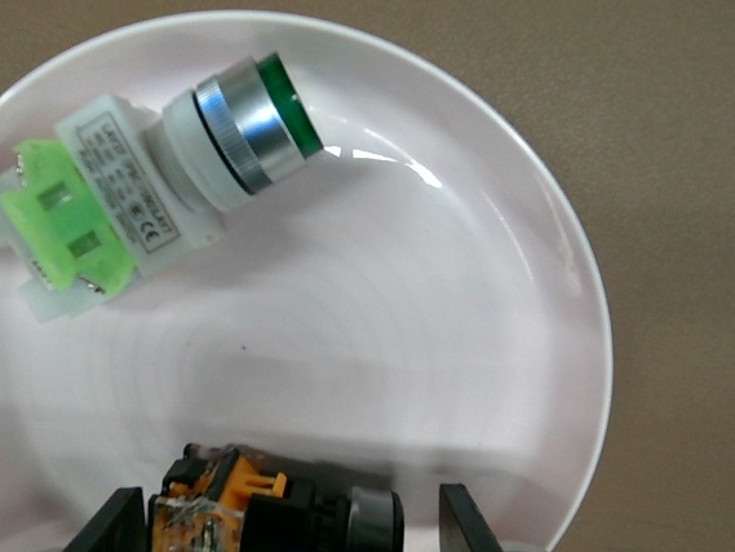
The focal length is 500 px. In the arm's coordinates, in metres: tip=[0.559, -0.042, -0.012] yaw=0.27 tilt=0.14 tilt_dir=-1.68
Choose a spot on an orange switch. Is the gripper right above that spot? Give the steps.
Orange switch: at (277, 538)
Going straight down, the gripper lands at: (291, 494)
Gap right in the picture ≈ 0.000 m
Gap up in the picture ≈ 0.009 m, ignoring height (the point only appears below the landing spot because of the viewpoint)
Picture right, in the arm's axes = (cos(yaw), sin(yaw)) = (cos(0.27), sin(0.27)) = (0.964, 0.267)
Picture up, in the arm's axes = (-sin(yaw), cos(yaw)) = (-0.267, 0.964)
Move = gap right × picture right + gap up × picture up = 0.000 × (0.964, 0.267) + 0.009 × (-0.267, 0.964) = (-0.002, 0.009) m
Goal = tip + move = (0.559, -0.042) + (-0.002, 0.009) = (0.557, -0.033) m
Distance to move = √((-0.002)² + 0.009²) = 0.009 m
Lined up (within 0.02 m)? 0.009 < 0.02, so yes
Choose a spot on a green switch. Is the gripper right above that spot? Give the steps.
Green switch: at (147, 181)
Going straight down, the gripper lands at: (291, 494)
Gap right in the picture ≈ -0.024 m
Gap up in the picture ≈ 0.099 m
Picture right, in the arm's axes = (cos(yaw), sin(yaw)) = (cos(0.27), sin(0.27)) = (0.964, 0.267)
Picture up, in the arm's axes = (-sin(yaw), cos(yaw)) = (-0.267, 0.964)
Move = gap right × picture right + gap up × picture up = -0.024 × (0.964, 0.267) + 0.099 × (-0.267, 0.964) = (-0.050, 0.089) m
Goal = tip + move = (0.559, -0.042) + (-0.050, 0.089) = (0.509, 0.047) m
Distance to move = √((-0.050)² + 0.089²) = 0.102 m
Lined up (within 0.02 m)? 0.102 ≥ 0.02, so no
